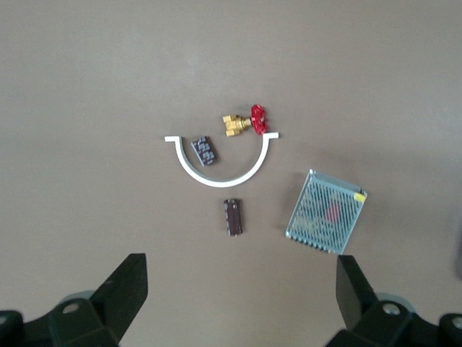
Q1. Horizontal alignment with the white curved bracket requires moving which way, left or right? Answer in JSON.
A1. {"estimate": "left"}

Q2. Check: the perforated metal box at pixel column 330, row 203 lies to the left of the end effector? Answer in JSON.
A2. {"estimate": false}

